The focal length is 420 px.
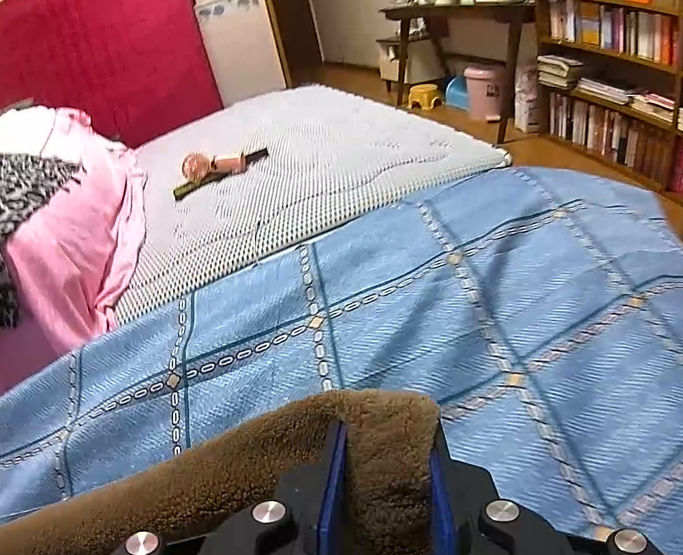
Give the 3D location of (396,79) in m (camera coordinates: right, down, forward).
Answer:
(0.389, -1.550, 2.990)

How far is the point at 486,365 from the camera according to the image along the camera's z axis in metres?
0.287

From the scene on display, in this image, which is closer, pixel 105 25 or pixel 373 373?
pixel 373 373

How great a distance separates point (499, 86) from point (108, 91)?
262.7 cm

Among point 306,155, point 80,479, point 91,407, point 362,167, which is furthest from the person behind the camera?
point 306,155

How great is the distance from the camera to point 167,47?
2534mm

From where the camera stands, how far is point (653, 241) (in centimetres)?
34.7

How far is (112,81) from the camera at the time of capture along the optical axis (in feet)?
8.123

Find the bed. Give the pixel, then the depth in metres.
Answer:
(625, 360), 0.252 metres

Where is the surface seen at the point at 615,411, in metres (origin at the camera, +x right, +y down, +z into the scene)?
(0.183, 0.086, 0.227)

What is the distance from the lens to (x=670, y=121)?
1.260 metres

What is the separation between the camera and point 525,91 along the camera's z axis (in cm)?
196.8

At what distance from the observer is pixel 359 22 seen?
3.799 meters

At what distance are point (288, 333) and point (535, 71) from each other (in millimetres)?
2165

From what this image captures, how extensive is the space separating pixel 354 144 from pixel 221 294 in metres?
0.955

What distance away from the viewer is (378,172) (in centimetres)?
104.4

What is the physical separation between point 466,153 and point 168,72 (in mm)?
2538

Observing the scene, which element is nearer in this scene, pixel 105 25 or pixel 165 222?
pixel 165 222

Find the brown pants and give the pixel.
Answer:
(223,496)
